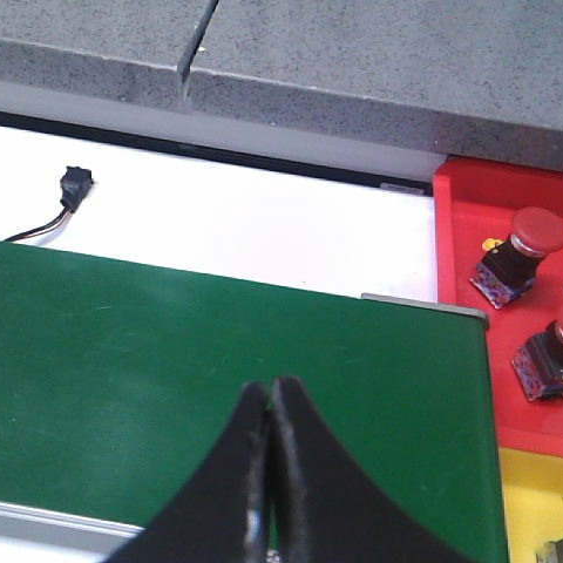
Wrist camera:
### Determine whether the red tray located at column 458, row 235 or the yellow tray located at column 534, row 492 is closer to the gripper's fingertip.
The yellow tray.

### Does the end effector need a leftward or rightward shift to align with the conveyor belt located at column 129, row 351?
Left.

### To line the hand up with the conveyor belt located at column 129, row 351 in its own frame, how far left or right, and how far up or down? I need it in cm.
Left: 8.0cm / down: 8.4cm.

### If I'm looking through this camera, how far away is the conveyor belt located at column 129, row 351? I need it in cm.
32.0cm.

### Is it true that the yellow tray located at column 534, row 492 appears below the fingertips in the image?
Yes.

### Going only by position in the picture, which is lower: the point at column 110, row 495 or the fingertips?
The point at column 110, row 495.

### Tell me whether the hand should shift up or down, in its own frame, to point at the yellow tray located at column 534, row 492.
Down.

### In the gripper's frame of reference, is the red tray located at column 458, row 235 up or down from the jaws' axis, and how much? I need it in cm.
Down: 7.3cm.

